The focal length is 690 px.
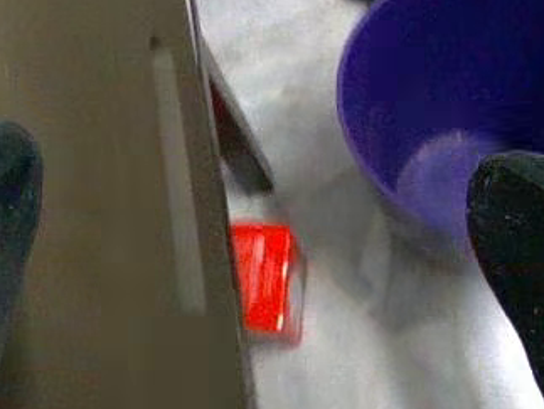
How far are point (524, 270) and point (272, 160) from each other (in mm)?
801

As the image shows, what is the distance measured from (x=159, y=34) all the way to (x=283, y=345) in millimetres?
570

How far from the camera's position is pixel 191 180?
0.924 feet

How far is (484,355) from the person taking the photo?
78.7cm

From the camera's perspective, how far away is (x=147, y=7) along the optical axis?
1.009ft

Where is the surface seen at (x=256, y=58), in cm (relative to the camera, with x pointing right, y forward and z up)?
(-2.2, 93.9, 20.3)

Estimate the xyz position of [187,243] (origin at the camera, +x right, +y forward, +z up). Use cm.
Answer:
(-3.3, 27.0, -1.5)

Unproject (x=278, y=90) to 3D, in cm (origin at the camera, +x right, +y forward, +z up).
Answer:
(0.8, 91.8, 15.4)

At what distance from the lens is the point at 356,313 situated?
0.821 m

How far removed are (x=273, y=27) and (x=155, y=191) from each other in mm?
728

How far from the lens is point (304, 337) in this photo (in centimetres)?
82.3

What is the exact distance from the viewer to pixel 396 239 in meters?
0.836

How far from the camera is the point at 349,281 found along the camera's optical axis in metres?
0.833

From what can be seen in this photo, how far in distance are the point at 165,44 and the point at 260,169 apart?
500 millimetres

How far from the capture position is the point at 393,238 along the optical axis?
837 millimetres

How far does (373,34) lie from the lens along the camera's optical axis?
60.9 cm
